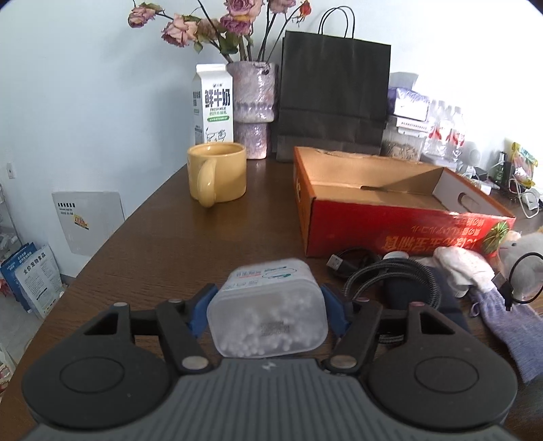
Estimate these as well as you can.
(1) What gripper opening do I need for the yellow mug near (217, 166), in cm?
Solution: 9.0 centimetres or so.
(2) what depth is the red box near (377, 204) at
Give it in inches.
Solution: The camera is 9.3 inches from the red box near (377, 204).
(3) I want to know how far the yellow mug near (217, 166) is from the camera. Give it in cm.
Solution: 35.2 centimetres from the camera.
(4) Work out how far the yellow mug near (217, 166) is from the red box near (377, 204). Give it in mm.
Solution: roughly 226 millimetres
